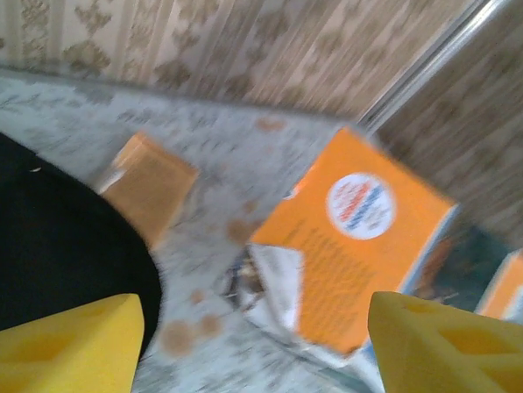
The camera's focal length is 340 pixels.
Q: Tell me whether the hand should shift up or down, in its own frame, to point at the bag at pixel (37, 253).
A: down
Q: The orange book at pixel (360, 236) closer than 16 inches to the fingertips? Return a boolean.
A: true
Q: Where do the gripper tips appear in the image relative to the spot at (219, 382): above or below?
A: above
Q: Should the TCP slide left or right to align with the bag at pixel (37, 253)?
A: left
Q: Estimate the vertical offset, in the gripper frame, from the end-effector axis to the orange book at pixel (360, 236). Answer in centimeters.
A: down 6.8 centimeters
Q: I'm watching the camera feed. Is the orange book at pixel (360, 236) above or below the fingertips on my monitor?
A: above
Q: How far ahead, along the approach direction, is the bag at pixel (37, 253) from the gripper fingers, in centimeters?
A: approx. 16.7 centimeters
